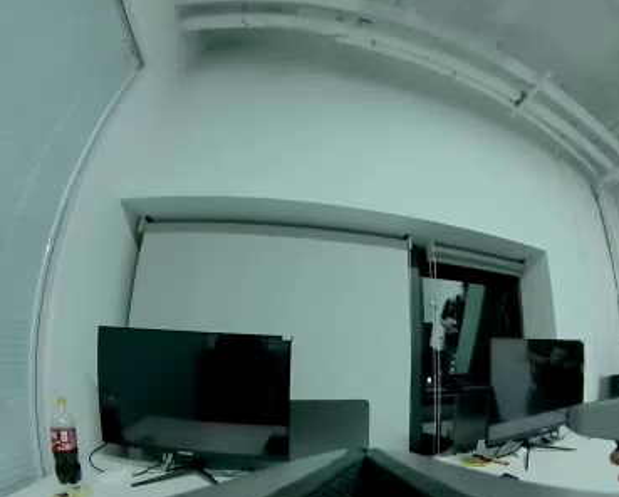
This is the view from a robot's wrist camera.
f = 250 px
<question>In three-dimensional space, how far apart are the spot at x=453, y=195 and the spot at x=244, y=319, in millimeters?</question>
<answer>Approximately 1185 millimeters.</answer>
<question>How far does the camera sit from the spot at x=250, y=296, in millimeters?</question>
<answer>Depth: 1082 millimeters.</answer>
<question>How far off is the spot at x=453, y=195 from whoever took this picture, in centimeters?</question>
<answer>Approximately 121.5 centimeters.</answer>
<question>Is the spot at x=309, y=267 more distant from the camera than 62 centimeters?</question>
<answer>Yes</answer>
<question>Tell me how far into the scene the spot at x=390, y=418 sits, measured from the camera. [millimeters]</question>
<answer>The spot at x=390, y=418 sits about 868 millimeters away.</answer>
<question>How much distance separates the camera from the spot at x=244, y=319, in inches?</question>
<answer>About 40.9 inches.</answer>
